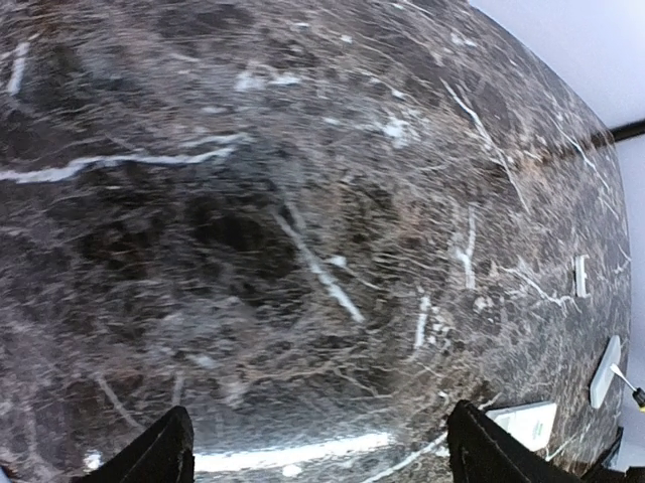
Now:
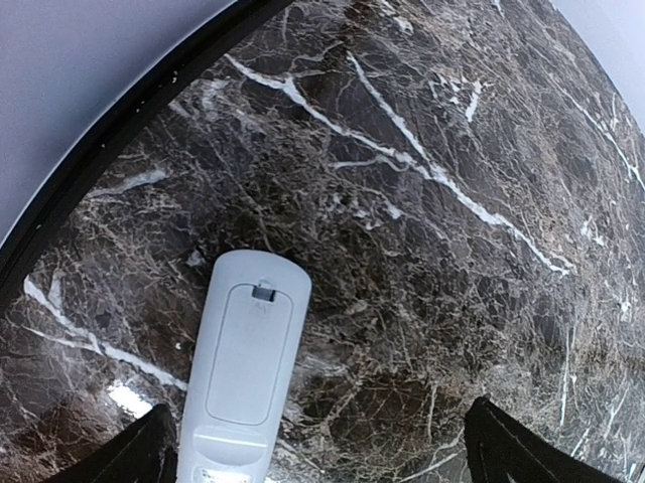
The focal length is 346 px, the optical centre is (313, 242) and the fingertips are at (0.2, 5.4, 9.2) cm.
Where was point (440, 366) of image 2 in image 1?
[89, 356]
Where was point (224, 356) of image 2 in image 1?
out of view
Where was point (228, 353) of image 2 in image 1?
out of view
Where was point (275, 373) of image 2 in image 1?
out of view
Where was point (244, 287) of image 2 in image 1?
out of view
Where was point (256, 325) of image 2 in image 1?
out of view
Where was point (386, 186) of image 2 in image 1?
out of view
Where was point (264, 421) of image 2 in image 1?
out of view
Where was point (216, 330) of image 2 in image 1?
out of view
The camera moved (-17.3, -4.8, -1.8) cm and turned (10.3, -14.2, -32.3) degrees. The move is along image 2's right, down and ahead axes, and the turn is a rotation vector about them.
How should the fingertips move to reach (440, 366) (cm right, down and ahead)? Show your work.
In image 1: (89, 356)
Lens distortion: too large to triangulate
Depth by eye ≈ 18.4 cm
Right of the camera ≈ 7.4 cm
Down from the camera ≈ 7.2 cm
Offset = (right, down, depth) - fingertips = (7.4, 7.2, 18.4) - (0.2, 5.4, 9.2) = (7.2, 1.8, 9.2) cm
Between the fingers? no
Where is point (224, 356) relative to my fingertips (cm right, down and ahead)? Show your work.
In image 1: out of view, so can't triangulate
Depth by eye ≈ 13.5 cm
Right of the camera ≈ -3.7 cm
Down from the camera ≈ 4.7 cm
Offset = (right, down, depth) - fingertips = (-3.7, 4.7, 13.5) - (0.2, 5.4, 9.2) = (-3.9, -0.7, 4.3) cm
Between the fingers? no
